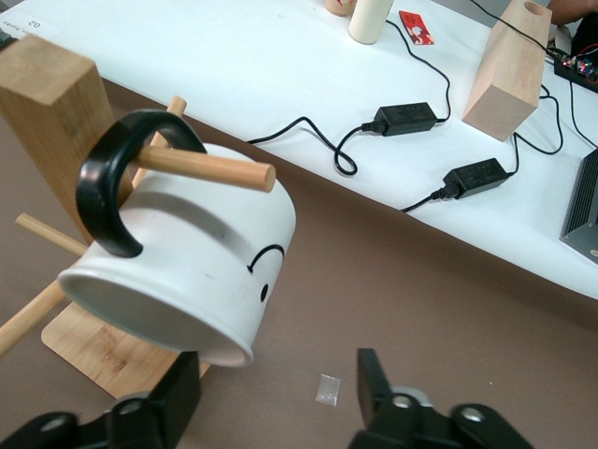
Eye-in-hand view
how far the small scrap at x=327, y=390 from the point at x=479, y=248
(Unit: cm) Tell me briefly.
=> Looks like 33.0 cm.
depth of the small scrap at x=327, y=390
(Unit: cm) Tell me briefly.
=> It's about 41.2 cm away.
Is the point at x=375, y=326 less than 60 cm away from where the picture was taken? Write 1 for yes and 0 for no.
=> 1
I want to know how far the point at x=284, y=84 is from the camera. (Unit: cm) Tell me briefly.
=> Somewhere near 65.4 cm.
